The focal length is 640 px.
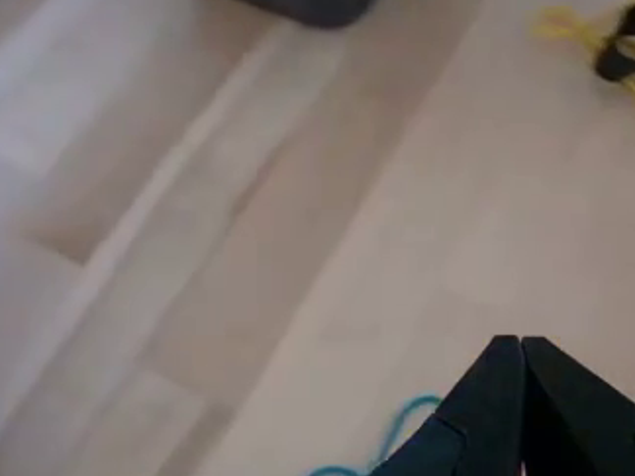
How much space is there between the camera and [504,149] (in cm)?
28.6

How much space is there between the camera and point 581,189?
270 millimetres

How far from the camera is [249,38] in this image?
13.37 inches

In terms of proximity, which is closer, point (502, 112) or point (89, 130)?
point (502, 112)

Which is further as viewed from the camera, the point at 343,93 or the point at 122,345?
the point at 343,93

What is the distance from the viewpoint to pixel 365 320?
0.259 metres

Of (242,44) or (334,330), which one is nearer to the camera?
(334,330)

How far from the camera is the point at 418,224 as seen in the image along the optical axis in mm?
275

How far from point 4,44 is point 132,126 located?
92mm

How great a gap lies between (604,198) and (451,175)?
6.9 cm

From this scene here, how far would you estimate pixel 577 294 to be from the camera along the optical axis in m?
0.248

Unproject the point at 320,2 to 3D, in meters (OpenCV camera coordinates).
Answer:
(0.003, -0.114, 0.317)

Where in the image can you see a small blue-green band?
[385, 451]

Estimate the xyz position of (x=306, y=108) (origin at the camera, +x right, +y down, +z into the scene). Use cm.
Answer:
(-0.4, -6.2, 31.4)

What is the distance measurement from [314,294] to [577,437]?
0.205 m

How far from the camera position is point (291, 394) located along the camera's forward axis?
0.251 meters

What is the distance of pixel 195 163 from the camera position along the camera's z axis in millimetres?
309

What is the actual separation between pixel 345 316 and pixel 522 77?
149 mm
